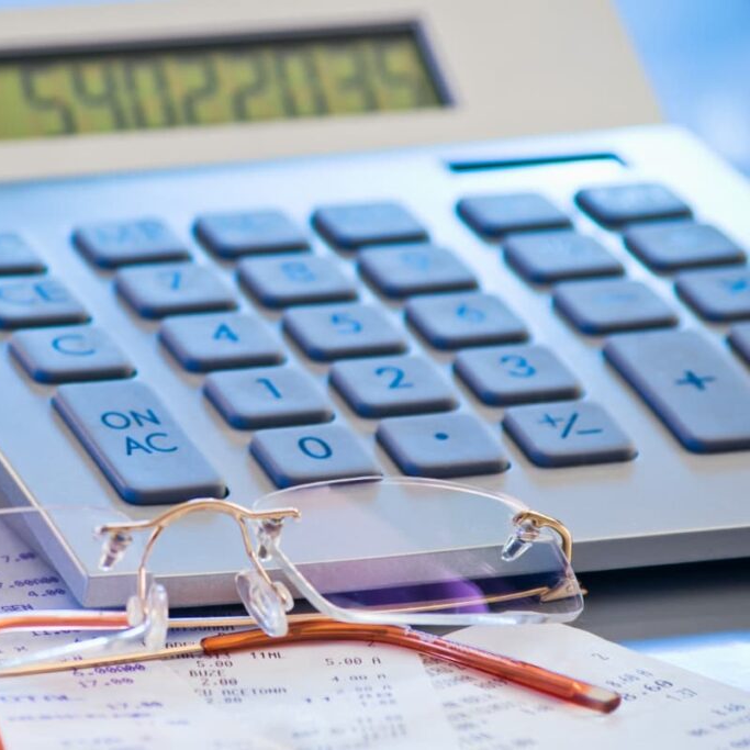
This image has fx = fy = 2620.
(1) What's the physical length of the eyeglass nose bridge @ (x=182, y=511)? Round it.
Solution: It's about 3 centimeters long.
